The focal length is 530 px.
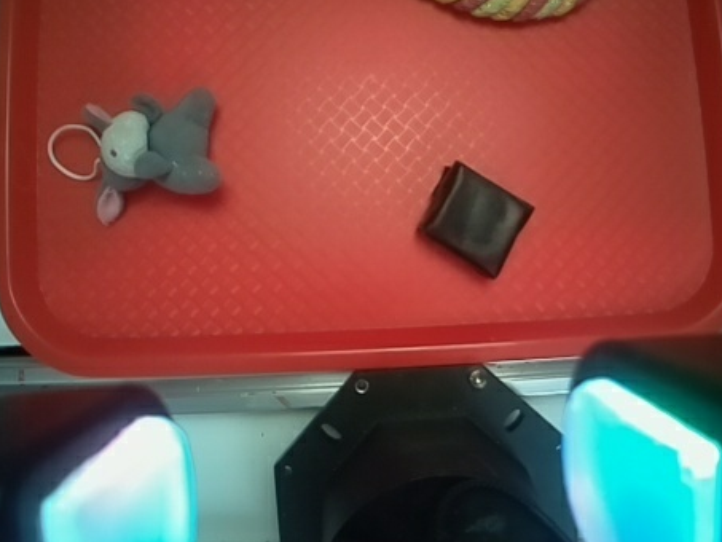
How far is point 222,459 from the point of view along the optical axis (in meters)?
0.283

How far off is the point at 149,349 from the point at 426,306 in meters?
0.143

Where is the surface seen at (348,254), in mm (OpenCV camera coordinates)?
(-7, -9, 277)

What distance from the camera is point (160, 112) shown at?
10.48 inches

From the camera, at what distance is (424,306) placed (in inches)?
10.92

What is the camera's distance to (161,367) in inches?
10.51

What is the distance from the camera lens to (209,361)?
0.265 metres

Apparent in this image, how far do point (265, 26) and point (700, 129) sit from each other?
248 mm

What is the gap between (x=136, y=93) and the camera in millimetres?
278

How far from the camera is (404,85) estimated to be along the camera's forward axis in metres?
0.276

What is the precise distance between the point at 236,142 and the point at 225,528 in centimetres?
20.5

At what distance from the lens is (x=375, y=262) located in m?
0.277

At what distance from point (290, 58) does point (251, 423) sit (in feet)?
0.641

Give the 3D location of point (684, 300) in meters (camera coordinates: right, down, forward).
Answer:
(0.175, 0.017, 0.274)

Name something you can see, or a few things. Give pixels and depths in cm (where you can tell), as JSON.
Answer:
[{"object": "multicolored rope", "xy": [510, 3]}, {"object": "tray", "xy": [375, 322], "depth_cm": 27.8}]
